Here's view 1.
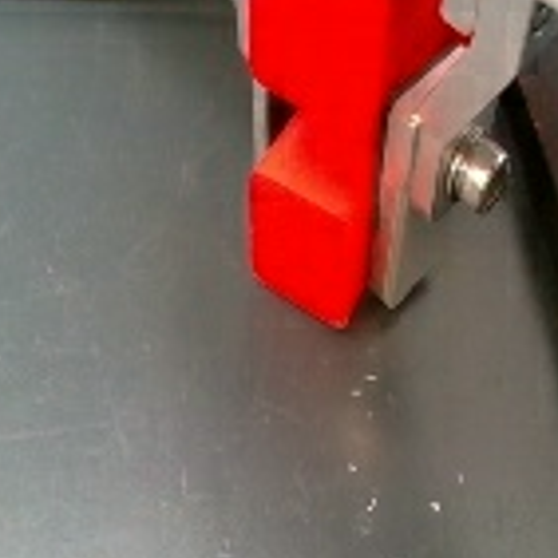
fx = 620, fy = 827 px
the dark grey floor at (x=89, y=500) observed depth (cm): 11.6
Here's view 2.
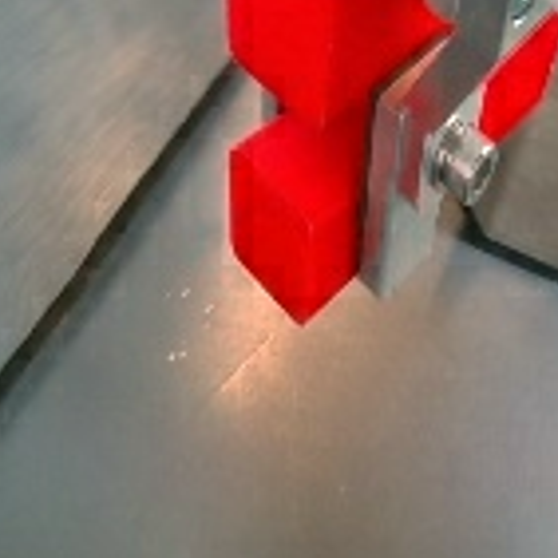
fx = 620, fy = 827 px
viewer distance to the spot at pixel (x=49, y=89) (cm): 27.3
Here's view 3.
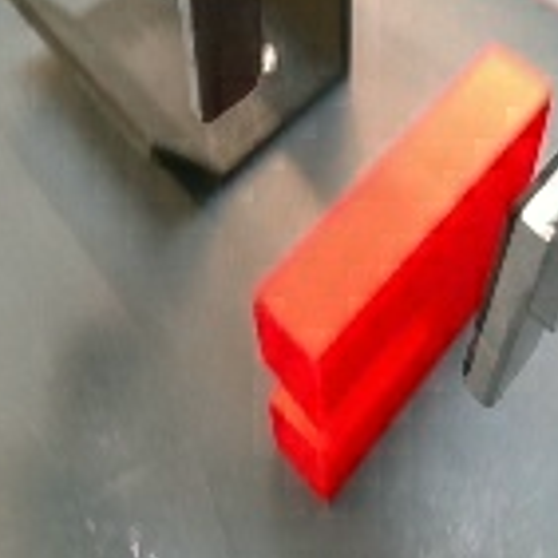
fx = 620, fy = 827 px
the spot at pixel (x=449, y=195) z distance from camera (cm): 16.8
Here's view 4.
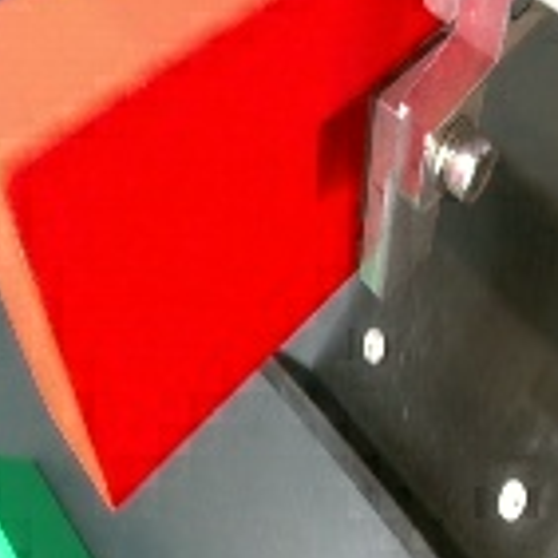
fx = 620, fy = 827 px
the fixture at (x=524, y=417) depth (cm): 24.3
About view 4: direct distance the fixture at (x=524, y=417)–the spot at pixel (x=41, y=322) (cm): 20.4
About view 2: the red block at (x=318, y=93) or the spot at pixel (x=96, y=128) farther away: spot at pixel (x=96, y=128)
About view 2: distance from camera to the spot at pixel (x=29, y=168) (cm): 26.1
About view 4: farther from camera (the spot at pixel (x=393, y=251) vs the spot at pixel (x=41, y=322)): spot at pixel (x=393, y=251)
